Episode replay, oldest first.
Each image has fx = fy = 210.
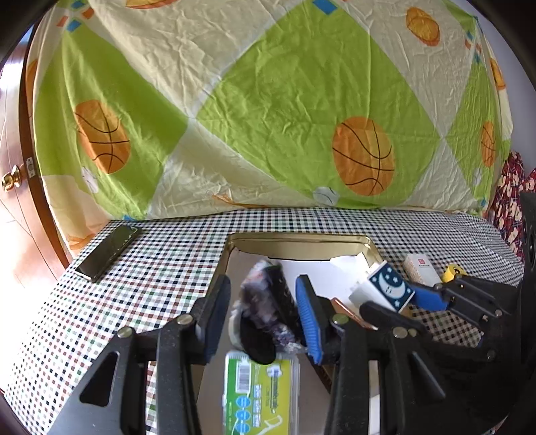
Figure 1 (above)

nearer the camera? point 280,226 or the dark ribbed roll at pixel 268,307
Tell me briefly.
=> The dark ribbed roll at pixel 268,307.
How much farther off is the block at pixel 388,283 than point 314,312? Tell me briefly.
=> 4.1 centimeters.
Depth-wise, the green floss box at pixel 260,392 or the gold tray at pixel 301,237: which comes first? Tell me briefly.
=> That would be the green floss box.
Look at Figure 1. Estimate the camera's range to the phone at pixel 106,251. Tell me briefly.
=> It's 29.4 centimeters away.
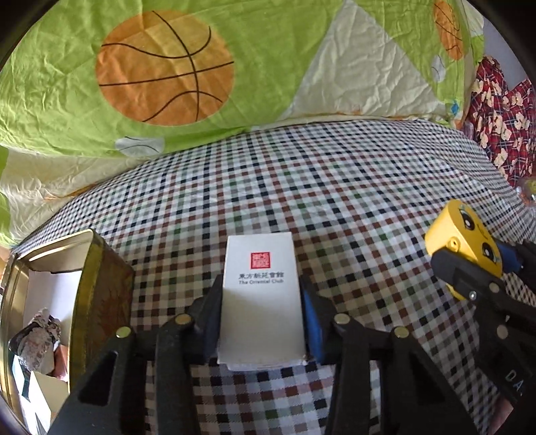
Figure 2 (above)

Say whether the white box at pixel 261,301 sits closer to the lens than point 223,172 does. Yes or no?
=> yes
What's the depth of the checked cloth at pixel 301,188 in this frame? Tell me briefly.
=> Estimated at 18.5 centimeters.
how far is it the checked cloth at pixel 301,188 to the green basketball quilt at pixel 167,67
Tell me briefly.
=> The distance is about 19.4 centimeters.
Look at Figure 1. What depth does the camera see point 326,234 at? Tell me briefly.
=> Estimated at 27.0 centimeters.
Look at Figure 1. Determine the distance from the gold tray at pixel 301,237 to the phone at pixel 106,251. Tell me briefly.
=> Somewhere around 33.7 centimeters.
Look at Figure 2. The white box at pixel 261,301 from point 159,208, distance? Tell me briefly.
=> 15.3 centimeters
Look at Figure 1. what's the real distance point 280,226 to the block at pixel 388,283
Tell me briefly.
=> ~26.0 centimeters
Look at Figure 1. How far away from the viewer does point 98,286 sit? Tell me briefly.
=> Roughly 23.1 centimeters from the viewpoint.
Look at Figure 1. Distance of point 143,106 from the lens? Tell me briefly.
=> The depth is 26.8 centimeters.
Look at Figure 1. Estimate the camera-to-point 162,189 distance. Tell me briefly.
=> Its depth is about 35.6 centimeters.
